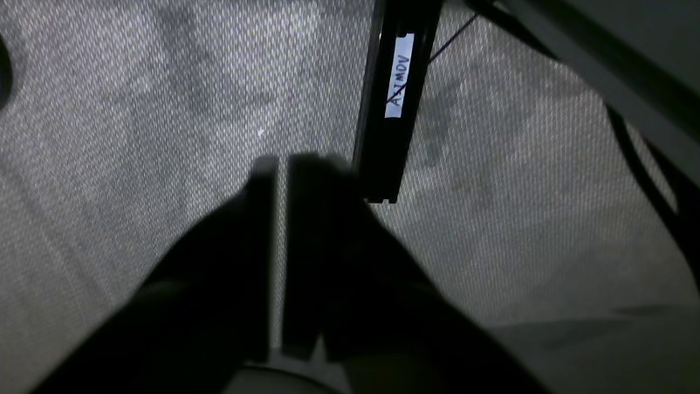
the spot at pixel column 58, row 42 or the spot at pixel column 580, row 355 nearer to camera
The spot at pixel column 58, row 42.
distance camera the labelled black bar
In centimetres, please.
60.3 cm.
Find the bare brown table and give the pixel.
Not visible.
